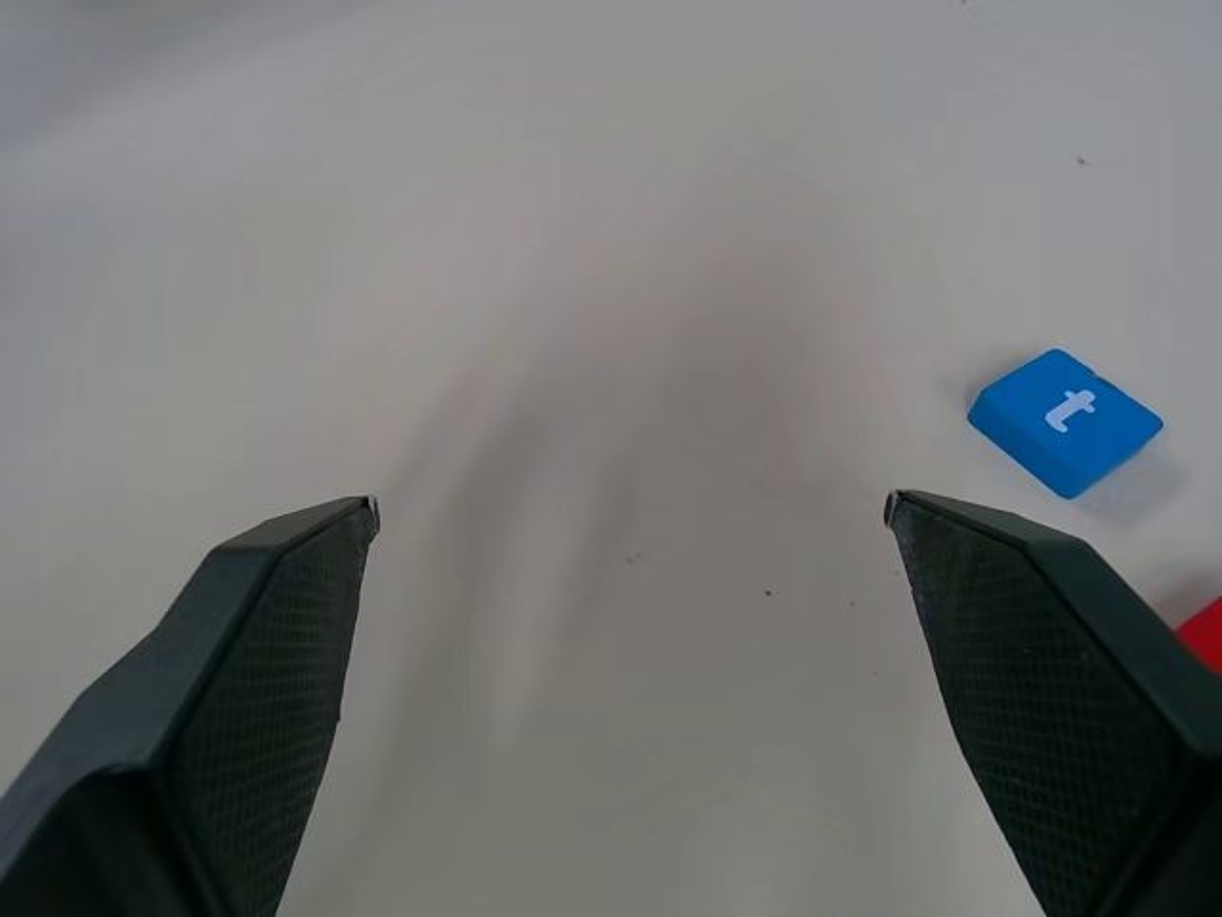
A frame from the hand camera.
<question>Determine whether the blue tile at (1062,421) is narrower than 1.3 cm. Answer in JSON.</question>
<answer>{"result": false}</answer>
